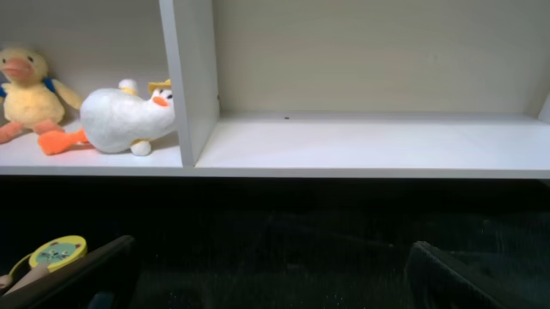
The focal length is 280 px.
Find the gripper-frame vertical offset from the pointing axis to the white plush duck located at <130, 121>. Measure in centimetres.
down by 4.4
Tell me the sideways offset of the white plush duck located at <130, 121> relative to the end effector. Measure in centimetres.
left by 17.1
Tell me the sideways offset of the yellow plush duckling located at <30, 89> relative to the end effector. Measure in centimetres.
left by 33.1
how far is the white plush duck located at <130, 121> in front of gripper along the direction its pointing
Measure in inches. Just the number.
9.1
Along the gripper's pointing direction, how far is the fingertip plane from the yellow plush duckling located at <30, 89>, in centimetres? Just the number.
29.3
